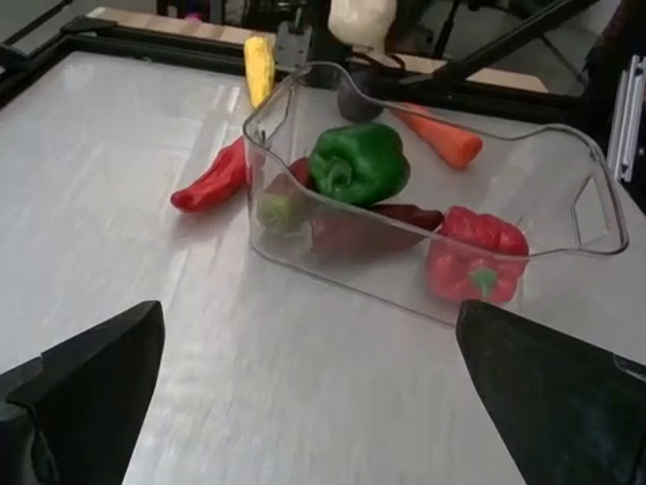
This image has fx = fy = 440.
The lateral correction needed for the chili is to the left.
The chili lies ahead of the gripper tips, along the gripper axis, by eleven inches.
